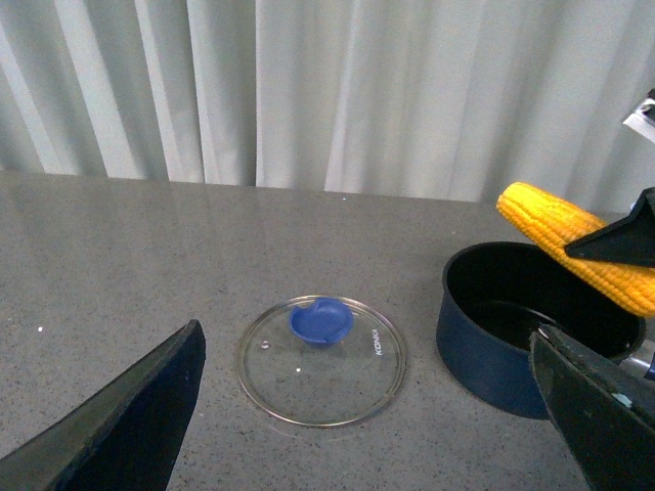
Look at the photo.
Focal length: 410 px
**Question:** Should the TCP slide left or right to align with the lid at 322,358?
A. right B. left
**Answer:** B.

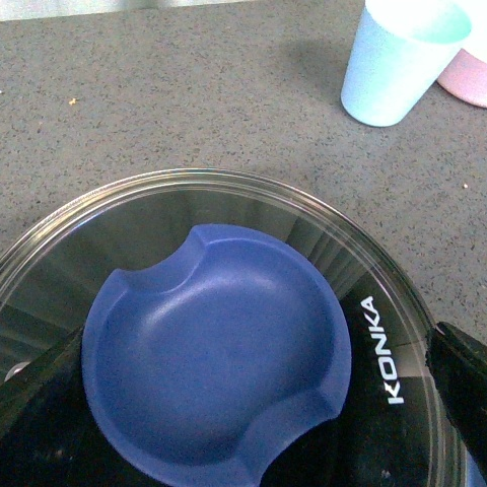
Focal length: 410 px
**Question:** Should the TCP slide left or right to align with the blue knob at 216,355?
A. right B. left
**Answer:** B.

